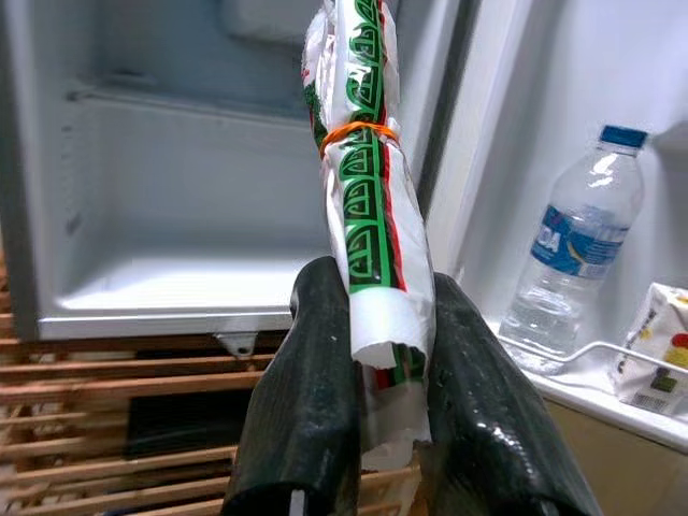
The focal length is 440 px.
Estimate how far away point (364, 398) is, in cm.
6.5
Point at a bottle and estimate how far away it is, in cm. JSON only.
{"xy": [593, 209], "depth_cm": 32.4}
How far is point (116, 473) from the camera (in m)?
0.528
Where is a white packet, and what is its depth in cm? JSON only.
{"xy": [646, 386], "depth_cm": 35.0}
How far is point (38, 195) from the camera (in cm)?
36.8
